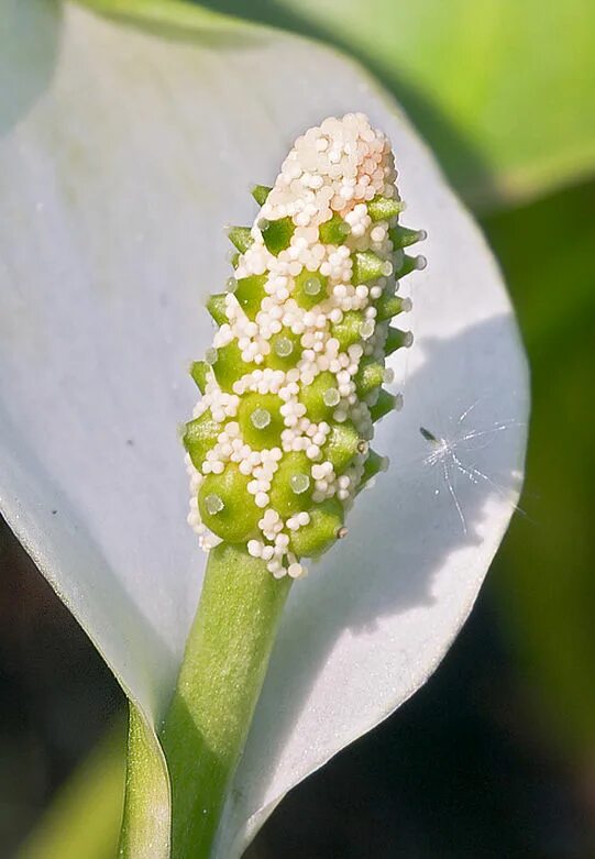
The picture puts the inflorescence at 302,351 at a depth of 8.5 cm.
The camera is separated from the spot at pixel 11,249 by 9.9 cm.
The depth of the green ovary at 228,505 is 8.6 cm.
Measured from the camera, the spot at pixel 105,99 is 10.6 cm away.
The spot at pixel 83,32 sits 10.6 cm from the camera.
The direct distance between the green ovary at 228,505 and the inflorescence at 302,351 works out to 0.8 cm.
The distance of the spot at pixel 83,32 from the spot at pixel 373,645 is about 4.1 cm.
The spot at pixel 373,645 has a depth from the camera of 9.3 cm.
